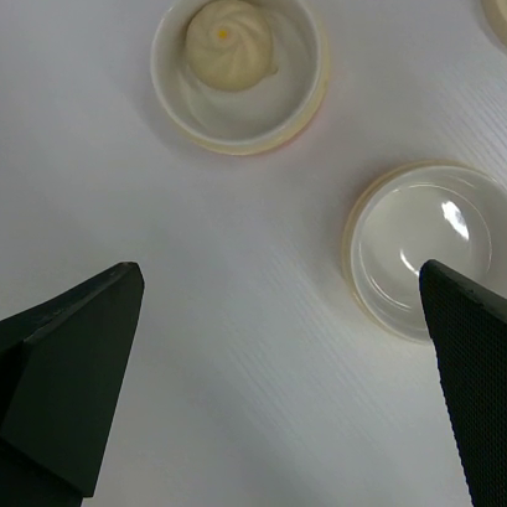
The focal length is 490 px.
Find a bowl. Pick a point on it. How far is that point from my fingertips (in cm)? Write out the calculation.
Where the fingertips would meet: at (275, 272), depth ≈ 14.9 cm
Bowl: at (257, 119), depth ≈ 34.3 cm
Ahead = object depth − fingertip depth = 34.3 − 14.9 = 19.4 cm
Right of the fingertips ≈ -1.2 cm
Down from the fingertips ≈ -8.3 cm
Distance = √(ahead² + right² + down²) = √(19.4² + (-1.2)² + (-8.3)²) = 21.1 cm
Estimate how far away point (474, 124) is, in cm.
33.8
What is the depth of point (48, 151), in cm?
36.8
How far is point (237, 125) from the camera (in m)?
0.343
